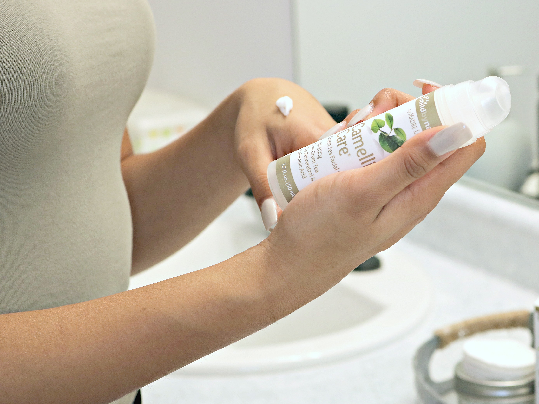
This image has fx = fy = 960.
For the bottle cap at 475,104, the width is 32 millimetres.
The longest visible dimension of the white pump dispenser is 146 millimetres.
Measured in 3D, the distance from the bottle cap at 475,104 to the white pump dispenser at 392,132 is 49 millimetres.
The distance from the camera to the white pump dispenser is 546 millimetres.
